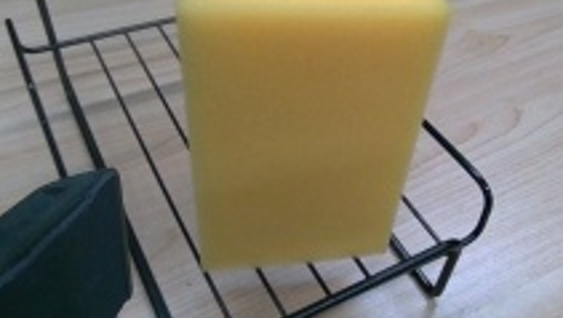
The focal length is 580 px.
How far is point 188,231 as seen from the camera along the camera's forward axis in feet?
0.879

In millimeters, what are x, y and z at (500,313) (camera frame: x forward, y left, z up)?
(243, -95, -67)

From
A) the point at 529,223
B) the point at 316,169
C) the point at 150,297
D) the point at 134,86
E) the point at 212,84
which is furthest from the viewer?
the point at 134,86

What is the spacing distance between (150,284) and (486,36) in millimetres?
275

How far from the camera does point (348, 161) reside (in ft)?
0.592

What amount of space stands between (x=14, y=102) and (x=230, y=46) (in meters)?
0.216

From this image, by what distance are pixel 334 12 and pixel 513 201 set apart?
185 mm

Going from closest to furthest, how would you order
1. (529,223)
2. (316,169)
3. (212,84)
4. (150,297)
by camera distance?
1. (212,84)
2. (316,169)
3. (150,297)
4. (529,223)

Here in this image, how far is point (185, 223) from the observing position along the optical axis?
0.271 metres

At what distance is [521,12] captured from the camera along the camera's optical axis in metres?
0.407

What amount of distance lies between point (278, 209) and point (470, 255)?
0.384 ft

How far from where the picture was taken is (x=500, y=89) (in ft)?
1.138

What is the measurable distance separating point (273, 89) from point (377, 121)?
0.034 metres

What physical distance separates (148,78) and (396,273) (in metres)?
0.198

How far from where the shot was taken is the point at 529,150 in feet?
1.020

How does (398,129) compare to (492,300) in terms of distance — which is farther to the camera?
(492,300)

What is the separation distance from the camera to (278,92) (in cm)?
15.8

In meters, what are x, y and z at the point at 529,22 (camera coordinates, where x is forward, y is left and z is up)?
(0.399, -0.177, 0.097)

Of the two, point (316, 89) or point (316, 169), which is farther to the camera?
point (316, 169)

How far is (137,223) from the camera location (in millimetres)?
270

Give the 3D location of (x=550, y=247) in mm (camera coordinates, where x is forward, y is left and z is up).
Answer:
(268, -130, -42)

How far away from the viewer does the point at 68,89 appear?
32.0cm

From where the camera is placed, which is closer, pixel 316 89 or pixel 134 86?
pixel 316 89
